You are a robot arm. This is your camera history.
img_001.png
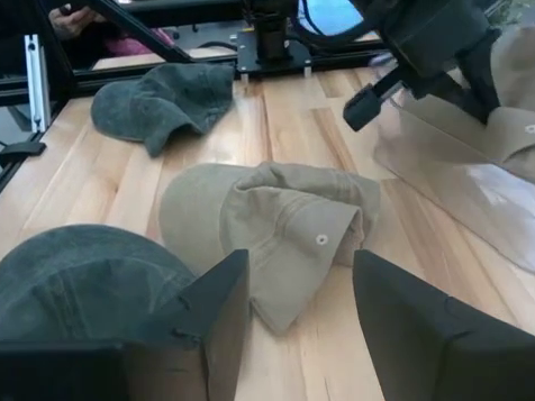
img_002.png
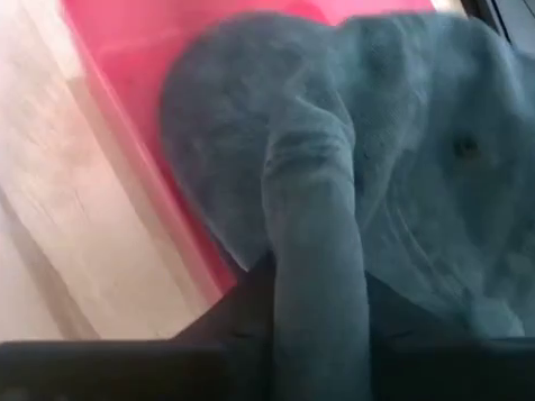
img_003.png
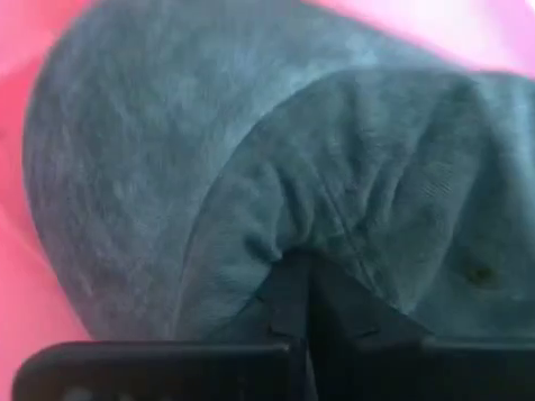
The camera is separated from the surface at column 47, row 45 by 5.4 inches.
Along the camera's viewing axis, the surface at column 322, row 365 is 3.0 inches out.
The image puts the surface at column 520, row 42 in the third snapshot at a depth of 8.5 inches.
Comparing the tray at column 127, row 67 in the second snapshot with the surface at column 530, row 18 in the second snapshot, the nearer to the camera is the tray at column 127, row 67 in the second snapshot.
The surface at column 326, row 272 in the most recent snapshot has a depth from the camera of 3.5 inches.
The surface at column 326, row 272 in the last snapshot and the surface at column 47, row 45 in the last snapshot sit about 5.2 inches from each other.
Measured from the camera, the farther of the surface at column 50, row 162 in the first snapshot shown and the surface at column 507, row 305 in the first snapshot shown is the surface at column 50, row 162 in the first snapshot shown.
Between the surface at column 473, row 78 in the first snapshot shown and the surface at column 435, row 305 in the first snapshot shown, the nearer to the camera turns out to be the surface at column 435, row 305 in the first snapshot shown.
